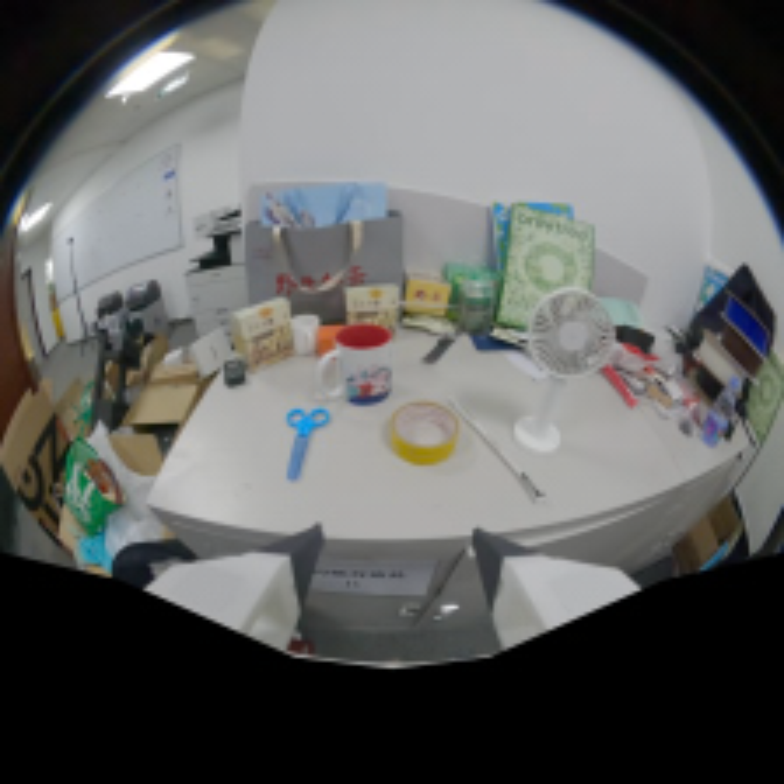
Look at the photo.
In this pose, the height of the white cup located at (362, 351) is 3.5 inches.
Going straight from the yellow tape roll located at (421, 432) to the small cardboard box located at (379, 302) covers 10.8 inches.
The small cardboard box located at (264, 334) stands 4.2 inches high.
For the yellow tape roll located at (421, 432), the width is 3.1 inches.
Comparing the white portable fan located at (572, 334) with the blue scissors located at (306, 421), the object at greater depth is the blue scissors.
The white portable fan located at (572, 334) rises 8.1 inches from the table.
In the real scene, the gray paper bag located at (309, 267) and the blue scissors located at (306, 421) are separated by 12.2 inches, point to point.
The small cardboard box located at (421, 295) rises 3.9 inches from the table.
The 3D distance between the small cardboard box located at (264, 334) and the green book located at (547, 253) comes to 23.8 inches.
